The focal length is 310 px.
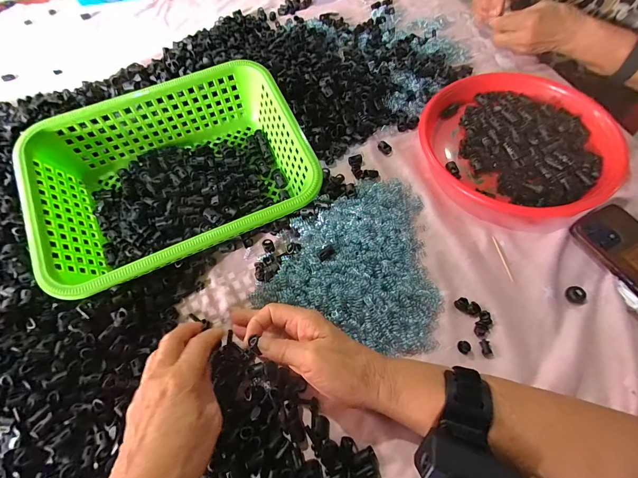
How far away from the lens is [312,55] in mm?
517

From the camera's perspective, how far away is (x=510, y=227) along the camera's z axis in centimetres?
38.3

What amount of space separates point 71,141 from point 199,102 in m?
0.161

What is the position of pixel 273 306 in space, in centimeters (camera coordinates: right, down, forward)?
(-4.4, 6.6, 29.9)

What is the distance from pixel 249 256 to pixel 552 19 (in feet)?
1.893

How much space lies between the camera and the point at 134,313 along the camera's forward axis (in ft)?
1.146

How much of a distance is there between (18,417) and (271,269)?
0.267m

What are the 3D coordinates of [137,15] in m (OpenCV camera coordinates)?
(-0.409, -0.505, 0.697)

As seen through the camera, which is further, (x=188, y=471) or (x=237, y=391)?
(x=237, y=391)

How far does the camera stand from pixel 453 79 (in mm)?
498

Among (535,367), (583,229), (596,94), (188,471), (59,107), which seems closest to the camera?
(188,471)

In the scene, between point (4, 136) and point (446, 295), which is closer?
point (446, 295)

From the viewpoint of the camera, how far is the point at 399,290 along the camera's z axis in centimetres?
34.2

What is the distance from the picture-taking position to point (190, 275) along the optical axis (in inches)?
15.18

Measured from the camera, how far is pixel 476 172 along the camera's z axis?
0.425 meters

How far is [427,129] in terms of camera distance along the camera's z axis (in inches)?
17.58

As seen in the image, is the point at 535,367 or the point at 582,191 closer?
the point at 535,367

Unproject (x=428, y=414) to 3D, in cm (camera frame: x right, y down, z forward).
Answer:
(9.1, 14.5, 25.6)

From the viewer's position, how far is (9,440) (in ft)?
0.910

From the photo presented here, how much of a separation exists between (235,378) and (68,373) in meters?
0.163

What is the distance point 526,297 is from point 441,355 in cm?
11.9

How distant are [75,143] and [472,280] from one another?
1.657 ft

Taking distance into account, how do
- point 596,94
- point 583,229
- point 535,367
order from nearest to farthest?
point 535,367 → point 583,229 → point 596,94
